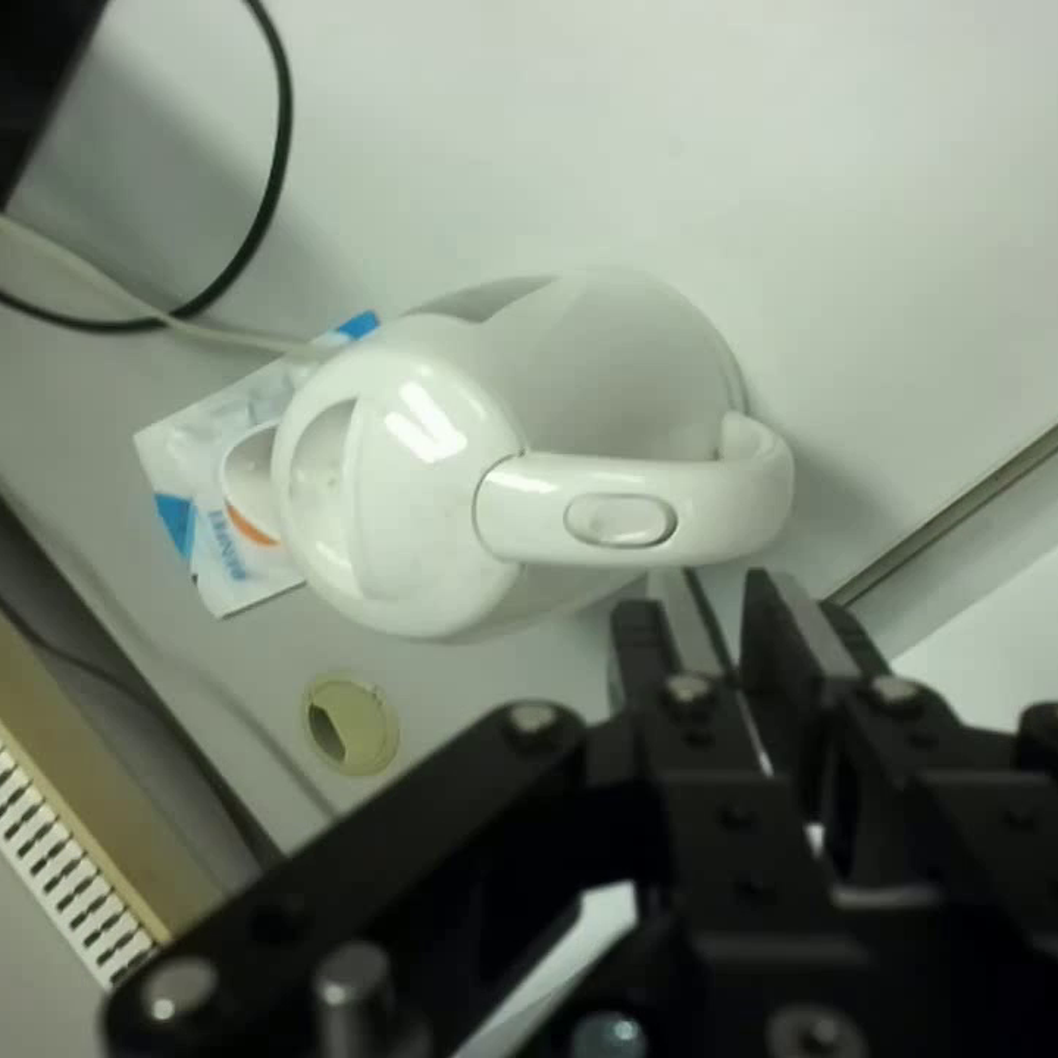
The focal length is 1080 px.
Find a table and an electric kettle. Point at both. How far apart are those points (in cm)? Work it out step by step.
Table: at (982, 193), depth ≈ 50.8 cm
Electric kettle: at (504, 419), depth ≈ 37.8 cm
Offset in the image plane ≈ 25.2 cm
Depth offset = 50.8 - 37.8 = 13.0 cm
Total distance = sqrt(offset in the image plane^2 + depth offset^2) = sqrt(25.2^2 + 13.0^2) = 28.4 cm
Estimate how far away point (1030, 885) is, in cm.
9.1
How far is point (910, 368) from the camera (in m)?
0.54
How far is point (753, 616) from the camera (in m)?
0.17
